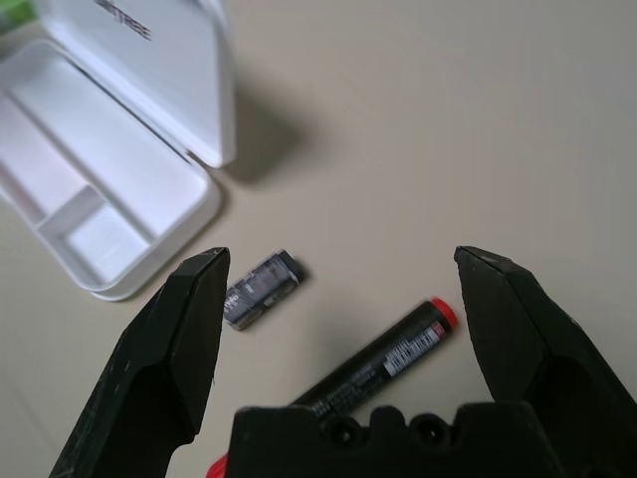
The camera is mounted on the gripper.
1. how far away is the red-and-black marker at (382, 364) from the camera in this shot
Measure in centimetres.
16.6
2. Say how much deeper the spot at (297, 179) sits than the spot at (432, 310). Measure in centimetres.
5.1
3. How far is the spot at (468, 130) from where the picture was taken? Measure in centimetres.
22.1
4. Is it the spot at (324, 137) or the spot at (590, 271) that's closer to the camera?
spot at (590, 271)
5. Depth reading at the spot at (163, 187)? Measure in centimetres.
22.7
